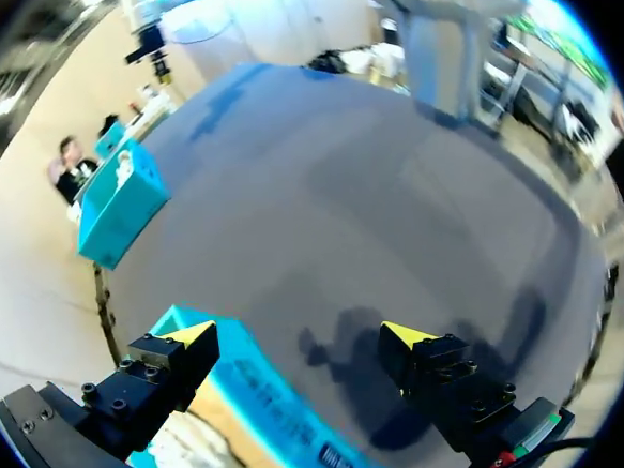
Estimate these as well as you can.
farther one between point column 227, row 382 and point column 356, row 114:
Point column 356, row 114.
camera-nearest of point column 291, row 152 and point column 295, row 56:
Point column 291, row 152.
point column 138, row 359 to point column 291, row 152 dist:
18.6 inches.
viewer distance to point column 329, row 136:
18.4 inches.
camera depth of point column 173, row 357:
2.4 inches.
